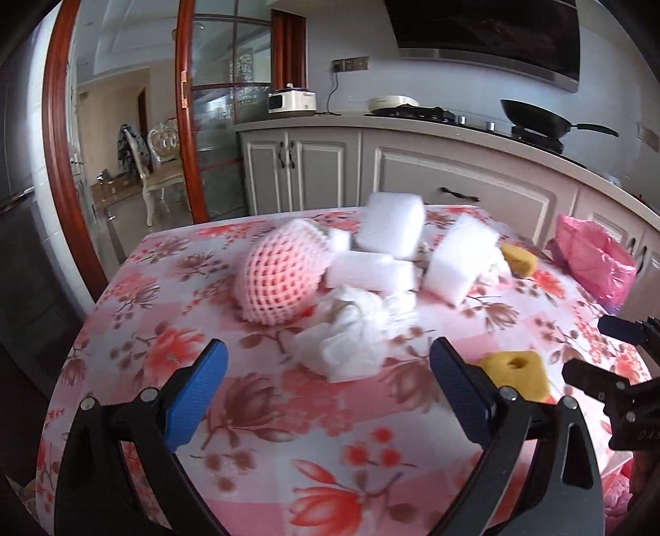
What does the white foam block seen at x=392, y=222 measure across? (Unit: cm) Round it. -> ~7 cm
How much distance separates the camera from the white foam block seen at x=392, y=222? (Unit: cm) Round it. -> ~26 cm
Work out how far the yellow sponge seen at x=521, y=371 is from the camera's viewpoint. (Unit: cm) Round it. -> ~15 cm
